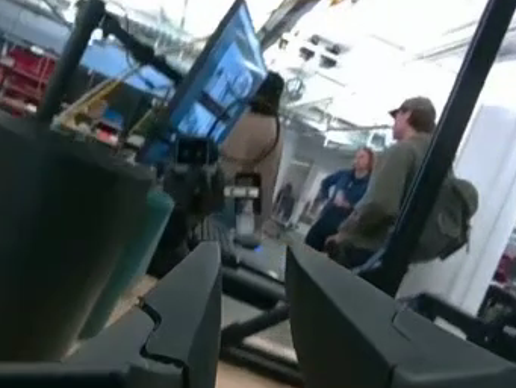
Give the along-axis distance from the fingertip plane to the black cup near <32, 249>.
approximately 7.3 centimetres
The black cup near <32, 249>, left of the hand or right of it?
left
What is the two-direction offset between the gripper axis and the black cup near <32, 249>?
left: 8.0 centimetres / down: 3.6 centimetres
